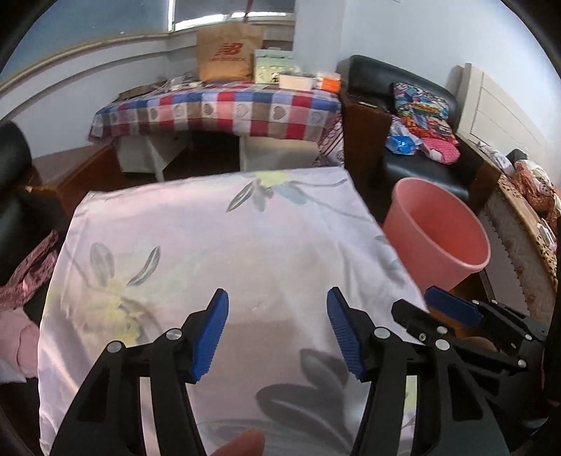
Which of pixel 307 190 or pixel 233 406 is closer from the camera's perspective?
pixel 233 406

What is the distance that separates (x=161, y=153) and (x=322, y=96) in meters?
0.924

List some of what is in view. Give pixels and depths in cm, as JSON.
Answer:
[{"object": "black leather armchair", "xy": [420, 168], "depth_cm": 78.1}, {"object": "white tray", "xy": [296, 81], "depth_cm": 80.2}, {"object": "blue packet", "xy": [403, 143], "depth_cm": 77.7}, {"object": "worktop", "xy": [217, 245], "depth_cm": 26.6}, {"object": "brown paper bag", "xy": [228, 56], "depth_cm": 84.7}, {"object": "pale green box", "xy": [274, 65], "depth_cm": 83.8}]

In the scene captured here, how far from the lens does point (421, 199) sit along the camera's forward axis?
39.3cm

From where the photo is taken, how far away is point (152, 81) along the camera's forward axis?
1.115 m

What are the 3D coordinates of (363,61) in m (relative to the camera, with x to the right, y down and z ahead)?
(0.500, -1.050, 0.887)

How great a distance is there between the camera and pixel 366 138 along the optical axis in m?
0.733

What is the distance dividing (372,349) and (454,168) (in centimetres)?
128.0

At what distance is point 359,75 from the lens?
937 millimetres

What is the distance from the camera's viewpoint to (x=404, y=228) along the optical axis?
0.286 meters

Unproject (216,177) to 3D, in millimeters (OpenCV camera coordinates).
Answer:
(-101, -98, 330)

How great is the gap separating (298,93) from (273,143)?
0.263 m

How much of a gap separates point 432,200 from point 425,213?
3.6cm

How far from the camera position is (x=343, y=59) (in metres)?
0.947

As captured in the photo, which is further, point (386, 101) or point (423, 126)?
point (386, 101)

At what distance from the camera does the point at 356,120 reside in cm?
68.9

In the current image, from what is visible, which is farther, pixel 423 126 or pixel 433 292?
pixel 423 126

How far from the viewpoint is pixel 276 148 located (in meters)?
0.933
